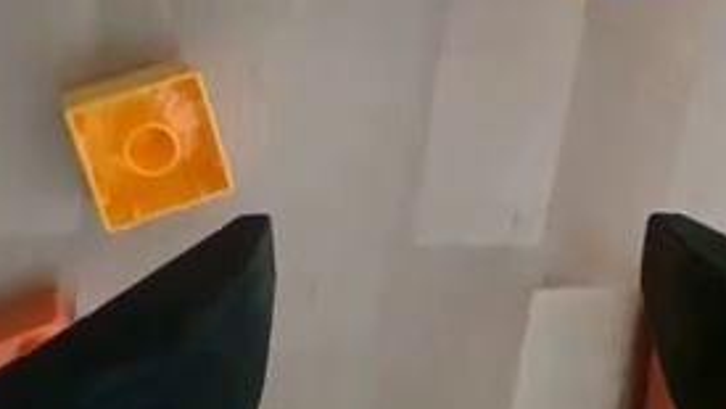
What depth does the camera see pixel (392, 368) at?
Its depth is about 0.274m.

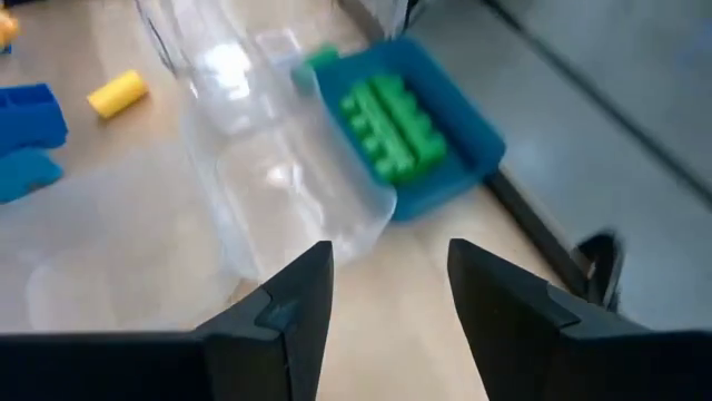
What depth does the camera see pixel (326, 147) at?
Its depth is about 0.413m.

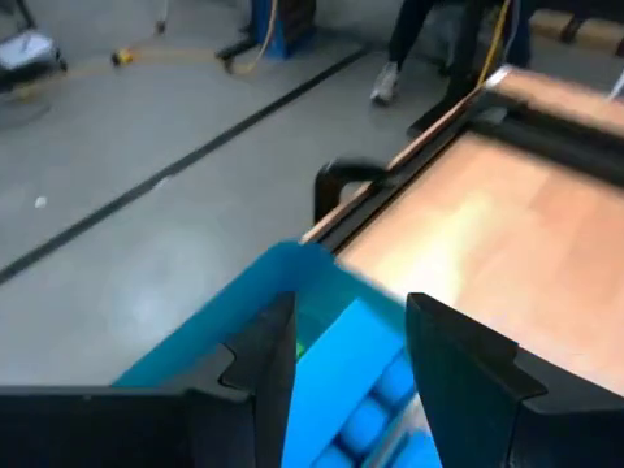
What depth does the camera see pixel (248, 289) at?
Its depth is about 0.277m.

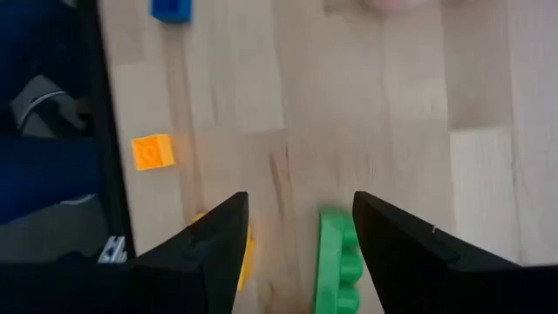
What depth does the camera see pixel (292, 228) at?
Its depth is about 0.280m.

